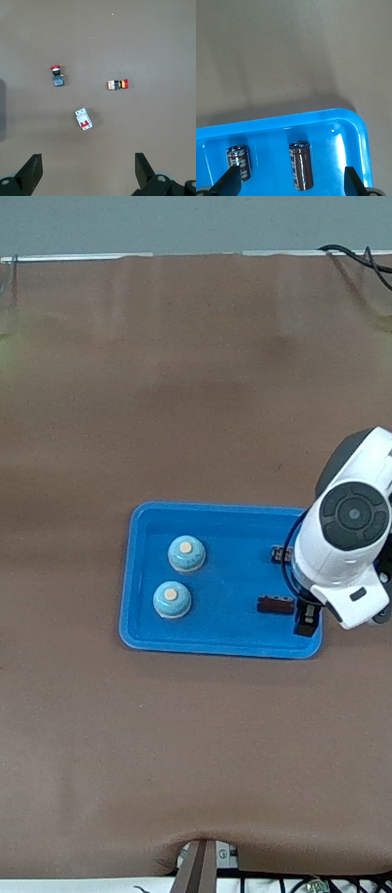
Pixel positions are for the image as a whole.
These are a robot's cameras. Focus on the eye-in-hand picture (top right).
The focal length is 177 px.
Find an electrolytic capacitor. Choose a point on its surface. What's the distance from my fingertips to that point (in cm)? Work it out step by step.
Where the fingertips would meet: pixel (292, 175), depth ≈ 16.4 cm
Electrolytic capacitor: pixel (301, 165), depth ≈ 23.4 cm
Forward = object depth - fingertip depth = 23.4 - 16.4 = 7.0 cm
Right of the fingertips ≈ 0.8 cm
Down from the fingertips ≈ 1.2 cm
Distance = √(forward² + right² + down²) = √(7.0² + 0.8² + 1.2²) = 7.1 cm
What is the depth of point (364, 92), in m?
0.244
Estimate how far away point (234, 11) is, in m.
0.240
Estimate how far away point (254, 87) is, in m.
0.253
